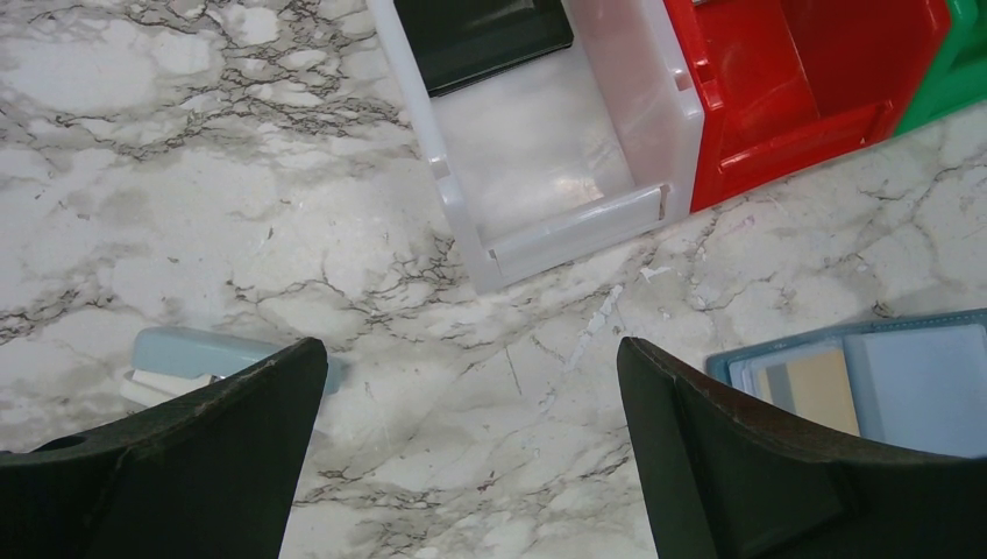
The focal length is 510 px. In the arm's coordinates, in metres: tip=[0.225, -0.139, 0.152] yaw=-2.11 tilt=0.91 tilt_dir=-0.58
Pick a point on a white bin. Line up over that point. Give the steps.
White bin: pixel (560, 144)
Where the gripper would land: (470, 326)
Gap right in the image ≈ 0.051 m
Gap up in the image ≈ 0.104 m
Image right, in the arm's axes = (cos(yaw), sin(yaw)) = (cos(-2.11), sin(-2.11)) = (-0.513, -0.858)
Image up, in the arm's axes = (-sin(yaw), cos(yaw)) = (0.858, -0.513)
Move = gap right · image right + gap up · image up = 0.051 · (-0.513, -0.858) + 0.104 · (0.858, -0.513) = (0.063, -0.097) m
Target = tip + move = (0.225, -0.139) + (0.063, -0.097) = (0.288, -0.236) m
Distance to move = √(0.063² + (-0.097)²) = 0.116 m
Lined up to begin with (within 0.02 m)? 0.116 ≥ 0.02, so no
